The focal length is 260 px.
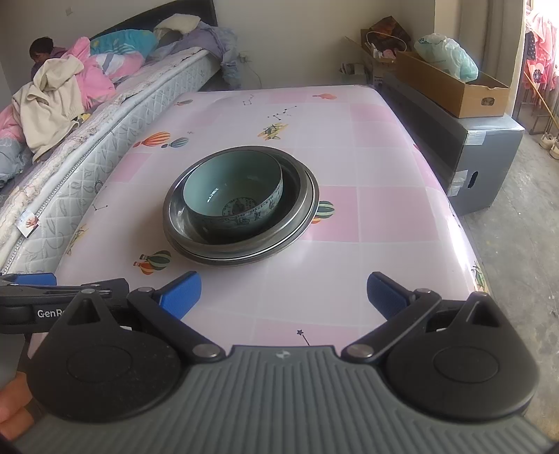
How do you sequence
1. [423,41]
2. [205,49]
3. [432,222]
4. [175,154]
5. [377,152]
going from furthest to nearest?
[205,49], [423,41], [175,154], [377,152], [432,222]

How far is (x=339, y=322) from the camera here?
22.8cm

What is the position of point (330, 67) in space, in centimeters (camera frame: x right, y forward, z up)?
(35.8, 172.4, 108.5)

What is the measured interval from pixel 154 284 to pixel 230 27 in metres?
1.942

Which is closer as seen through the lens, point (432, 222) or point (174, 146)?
point (432, 222)

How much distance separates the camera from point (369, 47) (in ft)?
4.524

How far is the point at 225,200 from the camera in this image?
327 millimetres

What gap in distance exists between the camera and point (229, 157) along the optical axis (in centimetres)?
32.3

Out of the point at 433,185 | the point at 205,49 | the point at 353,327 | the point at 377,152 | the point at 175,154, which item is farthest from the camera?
the point at 205,49

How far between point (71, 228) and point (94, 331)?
0.766 metres

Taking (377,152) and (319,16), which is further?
(319,16)

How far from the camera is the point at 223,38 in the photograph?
4.543ft

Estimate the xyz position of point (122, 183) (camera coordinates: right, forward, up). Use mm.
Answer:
(-307, 433, 57)

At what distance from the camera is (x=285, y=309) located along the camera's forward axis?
0.246m

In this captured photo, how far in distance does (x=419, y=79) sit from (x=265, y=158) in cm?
78.4

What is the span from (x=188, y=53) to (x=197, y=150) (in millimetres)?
1128

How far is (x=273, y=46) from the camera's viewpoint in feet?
5.412

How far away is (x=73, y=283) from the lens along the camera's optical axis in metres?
0.283

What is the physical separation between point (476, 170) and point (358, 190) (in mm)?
668

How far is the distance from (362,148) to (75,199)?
2.517ft

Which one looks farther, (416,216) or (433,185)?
(433,185)

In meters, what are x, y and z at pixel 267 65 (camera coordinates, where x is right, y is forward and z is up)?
(-0.112, 1.763, 1.116)

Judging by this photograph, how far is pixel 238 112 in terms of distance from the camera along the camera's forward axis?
0.579m
